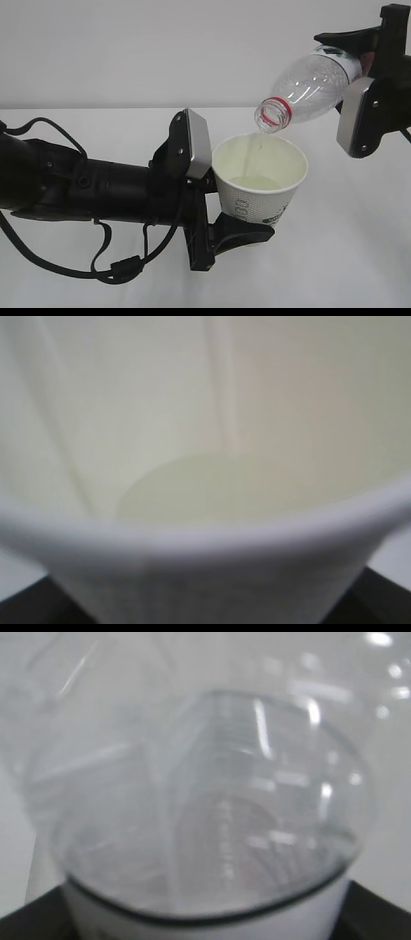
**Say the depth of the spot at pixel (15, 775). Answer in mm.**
365 mm

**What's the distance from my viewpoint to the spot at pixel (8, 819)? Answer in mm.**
369 mm

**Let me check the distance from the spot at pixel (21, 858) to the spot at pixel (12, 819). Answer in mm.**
53 mm

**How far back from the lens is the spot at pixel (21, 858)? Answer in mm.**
390 mm

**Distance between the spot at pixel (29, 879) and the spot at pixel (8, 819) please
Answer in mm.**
86 mm

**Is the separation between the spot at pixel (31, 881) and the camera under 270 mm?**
no

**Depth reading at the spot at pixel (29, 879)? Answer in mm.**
398 mm

